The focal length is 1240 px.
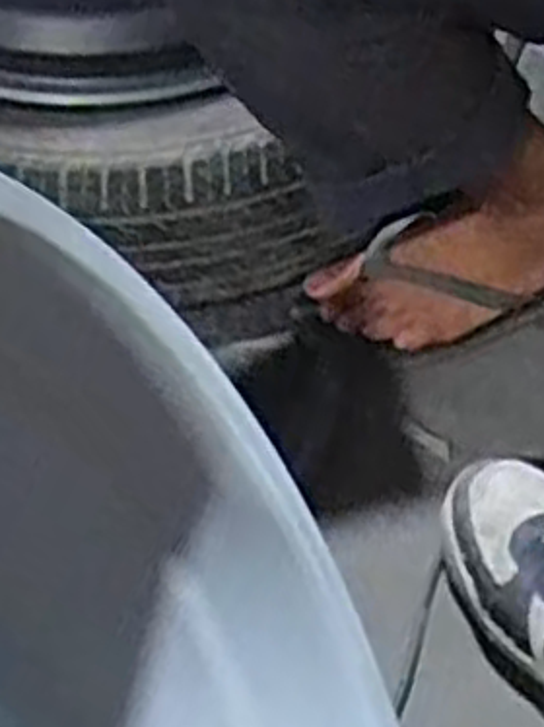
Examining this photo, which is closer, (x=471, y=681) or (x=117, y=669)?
(x=117, y=669)

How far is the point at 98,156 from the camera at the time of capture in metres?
0.81

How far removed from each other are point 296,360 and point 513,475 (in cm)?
18.7

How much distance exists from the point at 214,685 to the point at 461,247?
395 mm

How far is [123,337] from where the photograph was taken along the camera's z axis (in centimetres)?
52.8

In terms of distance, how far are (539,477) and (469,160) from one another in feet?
0.65

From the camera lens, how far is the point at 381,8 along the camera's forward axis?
0.63 metres

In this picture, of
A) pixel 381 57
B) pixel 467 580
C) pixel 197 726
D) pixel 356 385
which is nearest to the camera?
pixel 197 726

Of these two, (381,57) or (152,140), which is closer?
(381,57)

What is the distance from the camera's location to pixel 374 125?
69.7 centimetres

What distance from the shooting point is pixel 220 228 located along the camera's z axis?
83.5 cm

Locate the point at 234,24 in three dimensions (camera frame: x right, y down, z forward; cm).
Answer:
(-2.0, -17.8, 63.9)

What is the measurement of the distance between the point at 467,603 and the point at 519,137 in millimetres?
295

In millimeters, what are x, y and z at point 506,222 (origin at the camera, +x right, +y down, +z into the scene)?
(163, -98, 850)

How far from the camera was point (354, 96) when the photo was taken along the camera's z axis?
0.67 metres

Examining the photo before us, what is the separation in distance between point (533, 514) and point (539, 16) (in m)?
0.28

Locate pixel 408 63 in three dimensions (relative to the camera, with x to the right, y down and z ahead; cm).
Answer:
(7.6, -16.6, 67.1)

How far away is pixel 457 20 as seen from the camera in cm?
65.9

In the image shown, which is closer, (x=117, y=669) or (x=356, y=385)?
(x=117, y=669)

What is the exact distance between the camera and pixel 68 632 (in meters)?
0.61

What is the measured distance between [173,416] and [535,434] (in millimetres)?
359

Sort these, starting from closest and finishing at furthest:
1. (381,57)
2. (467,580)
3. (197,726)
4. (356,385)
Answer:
1. (197,726)
2. (381,57)
3. (467,580)
4. (356,385)

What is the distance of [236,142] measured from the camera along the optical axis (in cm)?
80.8
